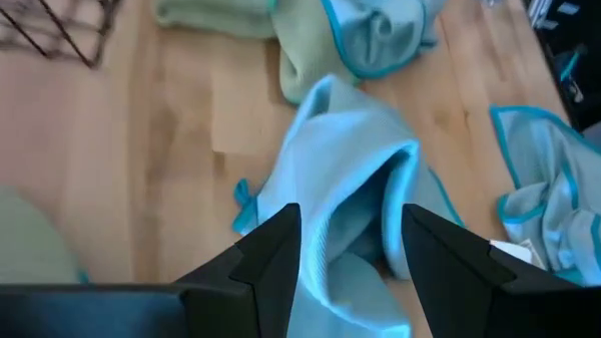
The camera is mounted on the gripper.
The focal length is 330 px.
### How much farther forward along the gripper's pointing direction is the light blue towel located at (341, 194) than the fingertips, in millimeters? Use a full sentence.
In the gripper's forward direction, the gap from the tips to the light blue towel located at (341, 194) measures 53 mm.

